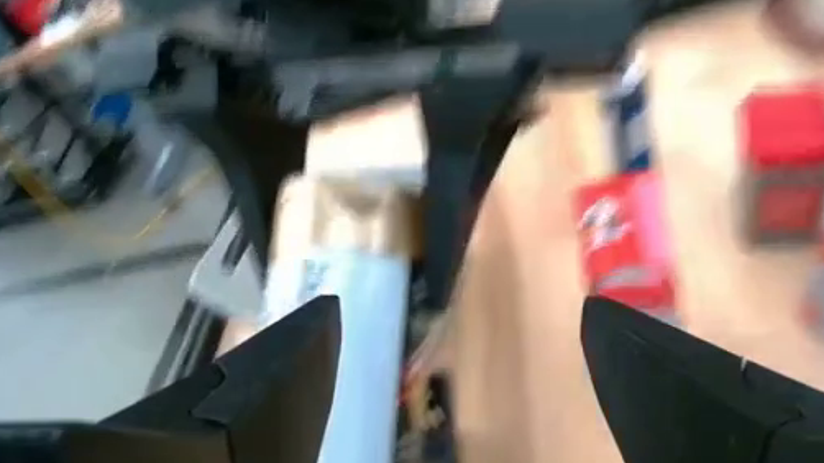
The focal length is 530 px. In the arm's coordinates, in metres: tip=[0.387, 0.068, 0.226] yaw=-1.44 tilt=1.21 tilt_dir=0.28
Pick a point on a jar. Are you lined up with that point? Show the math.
Jar: pixel (355, 309)
Spot straight below the gripper: below the image
Gap right in the image: about -0.040 m
Gap up in the image: about 0.033 m
Image right, in the arm's axes = (cos(yaw), sin(yaw)) = (cos(-1.44), sin(-1.44)) = (0.130, -0.991)
Image up, in the arm's axes = (-sin(yaw), cos(yaw)) = (0.991, 0.130)
Move = gap right * image right + gap up * image up = -0.040 * (0.130, -0.991) + 0.033 * (0.991, 0.130) = (0.028, 0.044) m
Target = tip + move = (0.387, 0.068) + (0.028, 0.044) = (0.415, 0.112) m
Distance to move = sqrt(0.028^2 + 0.044^2) = 0.052 m
Lined up (within 0.02 m)? 0.052 >= 0.02, so no
